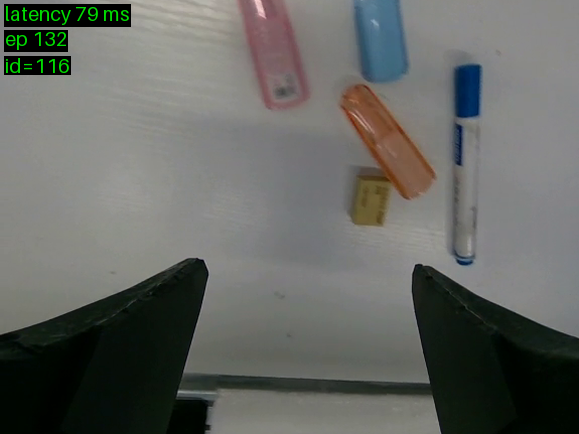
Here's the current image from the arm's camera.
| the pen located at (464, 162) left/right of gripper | right |
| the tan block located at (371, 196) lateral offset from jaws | 3.8 cm to the right |
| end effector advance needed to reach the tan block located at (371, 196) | 10.2 cm |
